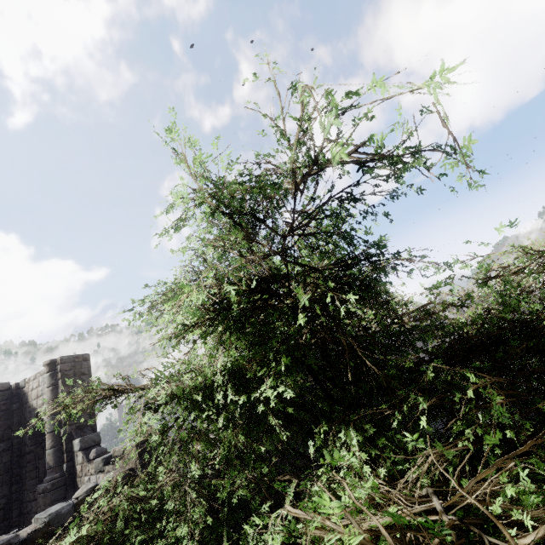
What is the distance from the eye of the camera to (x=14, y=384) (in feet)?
47.0

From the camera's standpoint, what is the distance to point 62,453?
11.3 meters

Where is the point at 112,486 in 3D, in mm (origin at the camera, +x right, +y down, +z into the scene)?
(-3589, 4814, 6125)

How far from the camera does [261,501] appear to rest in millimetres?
5137

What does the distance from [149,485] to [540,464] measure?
6.42 meters

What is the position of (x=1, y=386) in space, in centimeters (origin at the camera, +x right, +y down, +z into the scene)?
(-1396, 585, 1402)

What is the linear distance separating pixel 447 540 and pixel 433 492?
184 cm

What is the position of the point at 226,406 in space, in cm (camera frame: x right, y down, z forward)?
(-67, 193, 392)

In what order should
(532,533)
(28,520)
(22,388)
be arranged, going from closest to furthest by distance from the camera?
(532,533) → (28,520) → (22,388)

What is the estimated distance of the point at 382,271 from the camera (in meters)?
2.92

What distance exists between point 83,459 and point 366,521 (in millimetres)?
13243

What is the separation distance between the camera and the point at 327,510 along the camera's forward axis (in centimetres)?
103

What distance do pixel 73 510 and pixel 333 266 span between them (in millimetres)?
10056

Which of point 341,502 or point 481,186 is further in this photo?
point 481,186

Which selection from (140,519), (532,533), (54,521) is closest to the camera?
(532,533)

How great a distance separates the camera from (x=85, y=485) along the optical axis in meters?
8.17

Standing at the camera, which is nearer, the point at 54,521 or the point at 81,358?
the point at 54,521

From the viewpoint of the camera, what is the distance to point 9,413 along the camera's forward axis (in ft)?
45.8

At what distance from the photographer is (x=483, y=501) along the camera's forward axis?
219 cm

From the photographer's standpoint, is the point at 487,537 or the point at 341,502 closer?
the point at 341,502

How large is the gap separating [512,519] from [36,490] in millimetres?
18063

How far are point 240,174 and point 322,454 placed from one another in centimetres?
590

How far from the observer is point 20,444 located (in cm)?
1352
